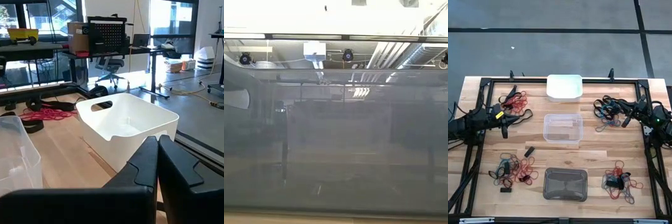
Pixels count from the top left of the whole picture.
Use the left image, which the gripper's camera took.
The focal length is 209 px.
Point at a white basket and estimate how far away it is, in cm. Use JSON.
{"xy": [126, 131], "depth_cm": 50.2}
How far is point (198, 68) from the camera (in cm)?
571.8
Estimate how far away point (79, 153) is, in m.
0.41
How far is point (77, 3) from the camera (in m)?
3.44
